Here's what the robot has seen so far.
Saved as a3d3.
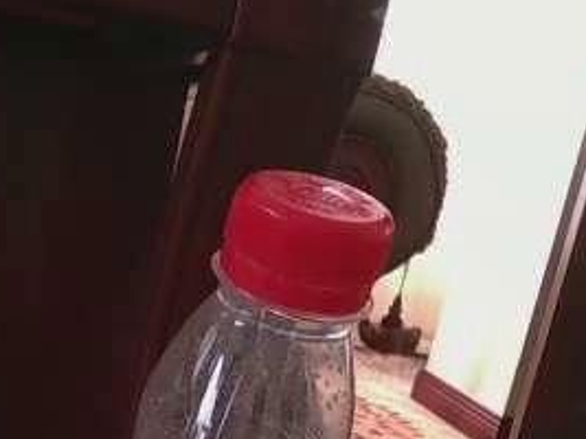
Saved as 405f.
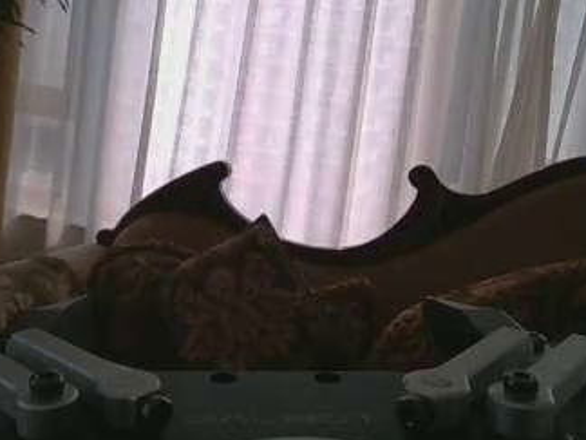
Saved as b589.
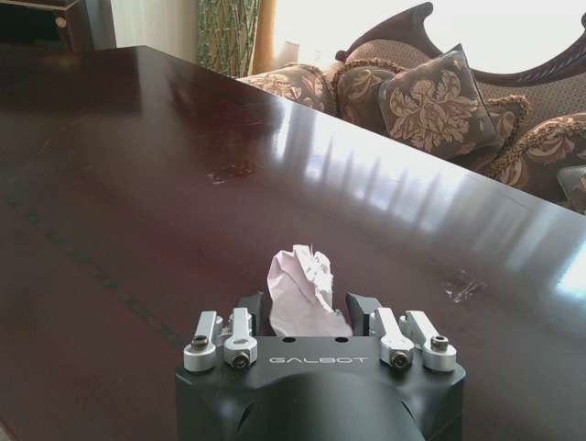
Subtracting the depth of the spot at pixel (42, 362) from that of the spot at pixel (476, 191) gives twenty-one centimetres.
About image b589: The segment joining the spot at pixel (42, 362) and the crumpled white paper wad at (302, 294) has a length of thirteen centimetres.
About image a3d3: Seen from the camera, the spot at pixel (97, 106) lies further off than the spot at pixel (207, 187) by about thirty-six centimetres.
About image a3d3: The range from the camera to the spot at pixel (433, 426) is two hundred twenty-seven centimetres.
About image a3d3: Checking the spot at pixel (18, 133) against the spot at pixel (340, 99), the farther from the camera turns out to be the spot at pixel (18, 133).
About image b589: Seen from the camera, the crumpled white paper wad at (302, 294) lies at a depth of twenty centimetres.
